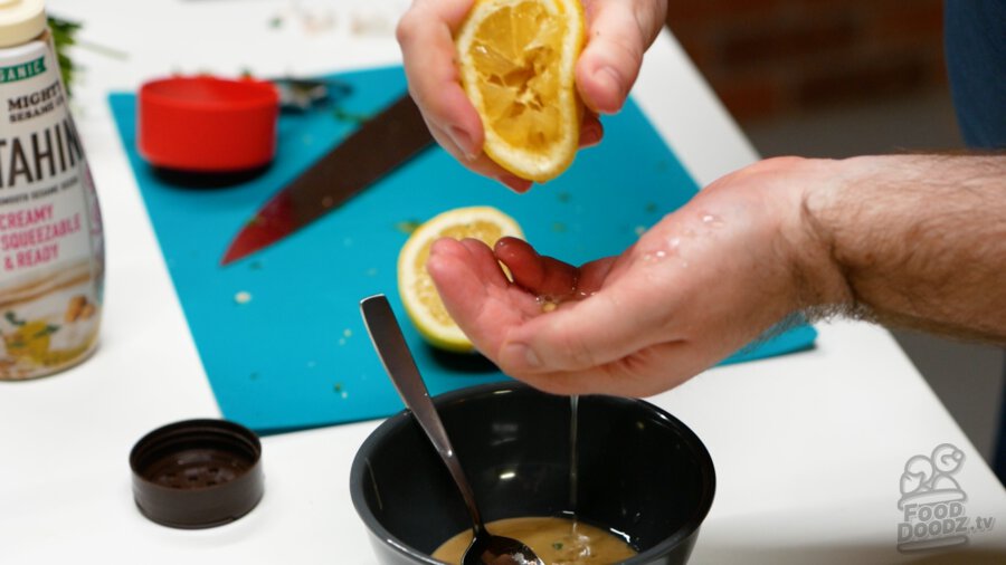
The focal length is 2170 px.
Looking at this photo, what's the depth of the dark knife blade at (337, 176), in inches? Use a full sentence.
Looking through the camera, the dark knife blade at (337, 176) is about 42.6 in away.

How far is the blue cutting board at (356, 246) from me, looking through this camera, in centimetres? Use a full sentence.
The blue cutting board at (356, 246) sits 104.1 cm from the camera.

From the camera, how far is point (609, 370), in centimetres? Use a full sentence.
Relative to the camera, point (609, 370) sits at a depth of 79.0 cm.

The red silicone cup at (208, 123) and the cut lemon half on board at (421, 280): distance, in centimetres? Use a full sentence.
A string stretched from the red silicone cup at (208, 123) to the cut lemon half on board at (421, 280) would measure 17.2 cm.

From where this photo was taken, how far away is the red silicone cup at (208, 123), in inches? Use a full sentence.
The red silicone cup at (208, 123) lies at roughly 42.3 in from the camera.

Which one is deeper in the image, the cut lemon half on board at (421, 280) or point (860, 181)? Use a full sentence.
Of point (860, 181) and the cut lemon half on board at (421, 280), the more remote from the camera is the cut lemon half on board at (421, 280).

